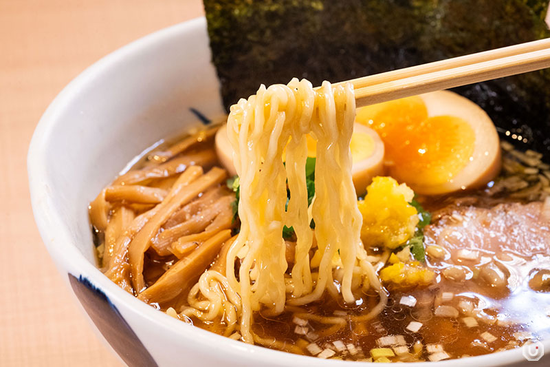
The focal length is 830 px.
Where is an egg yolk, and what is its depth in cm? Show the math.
Location: (419, 140)
Edge pixels: (359, 109), (466, 164)
Size in pixels = √((466 - 359)² + (164 - 109)²) = 120 px
Physical size ≈ 3.9 cm
Distance from the camera = focal length × physical size / size in pixels = 830 × 3.9 / 120 = 27.0 cm
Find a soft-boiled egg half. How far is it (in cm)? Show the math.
Location: (358, 149)
Edge pixels: (216, 149), (383, 157)
Size in pixels = √((383 - 216)² + (157 - 149)²) = 167 px
Physical size ≈ 5.2 cm
Distance from the camera = focal length × physical size / size in pixels = 830 × 5.2 / 167 = 25.8 cm
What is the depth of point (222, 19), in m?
0.27
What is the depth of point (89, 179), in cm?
24.4
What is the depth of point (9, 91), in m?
0.32
